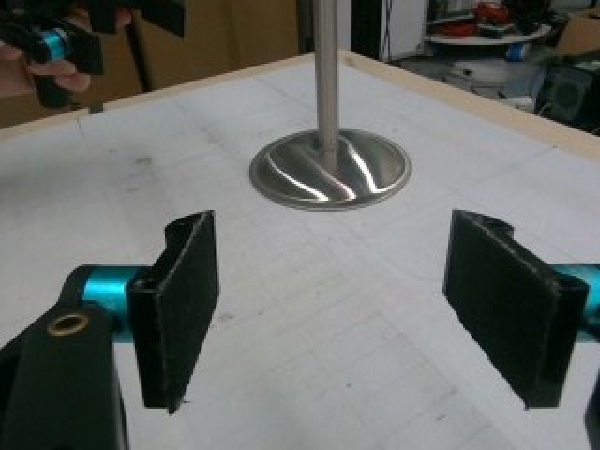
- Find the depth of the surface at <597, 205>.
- 12.3in
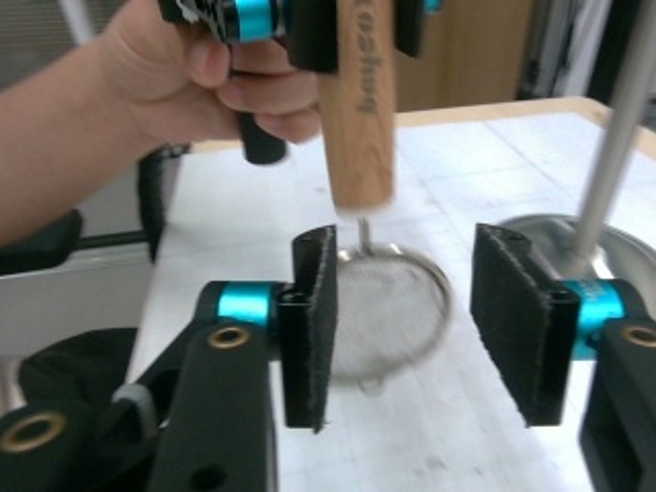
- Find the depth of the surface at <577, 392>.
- 9.6in
